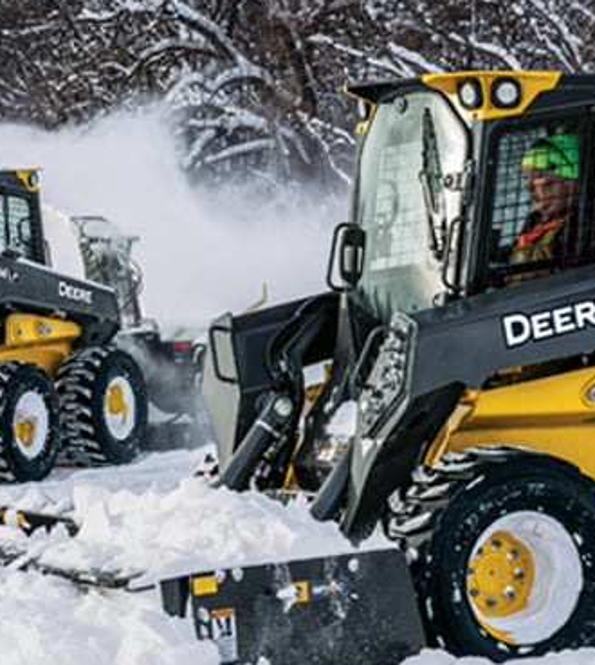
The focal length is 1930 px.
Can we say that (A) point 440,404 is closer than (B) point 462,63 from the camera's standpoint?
Yes

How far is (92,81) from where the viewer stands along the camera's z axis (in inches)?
1264

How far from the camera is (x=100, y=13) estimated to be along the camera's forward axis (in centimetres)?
3181

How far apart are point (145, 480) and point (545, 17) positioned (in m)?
17.7

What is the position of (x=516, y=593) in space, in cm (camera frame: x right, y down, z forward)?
(82, 98, 722)

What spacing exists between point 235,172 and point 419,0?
4.76 metres

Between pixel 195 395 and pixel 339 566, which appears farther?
pixel 195 395

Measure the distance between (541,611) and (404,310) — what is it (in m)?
1.60

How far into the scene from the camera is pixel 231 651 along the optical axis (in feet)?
21.9

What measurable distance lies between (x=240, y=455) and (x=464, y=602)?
177cm

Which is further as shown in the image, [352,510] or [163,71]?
[163,71]

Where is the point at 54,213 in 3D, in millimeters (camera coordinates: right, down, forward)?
(-2273, -1117, 18180)

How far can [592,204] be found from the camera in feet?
25.9

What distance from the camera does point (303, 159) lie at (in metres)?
30.5

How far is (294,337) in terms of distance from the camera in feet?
29.0

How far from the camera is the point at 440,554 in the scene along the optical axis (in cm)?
693

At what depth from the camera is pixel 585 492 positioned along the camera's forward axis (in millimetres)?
7211

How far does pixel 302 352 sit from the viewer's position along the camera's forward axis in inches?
348

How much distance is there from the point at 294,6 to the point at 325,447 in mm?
23716

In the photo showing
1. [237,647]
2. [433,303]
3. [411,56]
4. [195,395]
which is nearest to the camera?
[237,647]

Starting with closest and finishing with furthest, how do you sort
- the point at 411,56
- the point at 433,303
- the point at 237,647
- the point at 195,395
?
the point at 237,647 → the point at 433,303 → the point at 195,395 → the point at 411,56

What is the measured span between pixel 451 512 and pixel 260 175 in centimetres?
2302

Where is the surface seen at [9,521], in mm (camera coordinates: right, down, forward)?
(-1212, 799, 8203)
